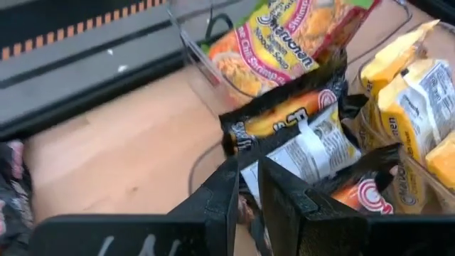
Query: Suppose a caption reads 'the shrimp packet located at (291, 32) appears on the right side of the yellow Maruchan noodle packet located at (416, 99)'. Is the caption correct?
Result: no
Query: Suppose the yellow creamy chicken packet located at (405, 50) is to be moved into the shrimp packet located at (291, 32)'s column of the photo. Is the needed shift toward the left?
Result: yes
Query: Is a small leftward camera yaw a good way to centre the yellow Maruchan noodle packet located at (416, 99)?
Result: no
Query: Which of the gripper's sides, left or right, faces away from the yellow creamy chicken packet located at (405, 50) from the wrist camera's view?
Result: left
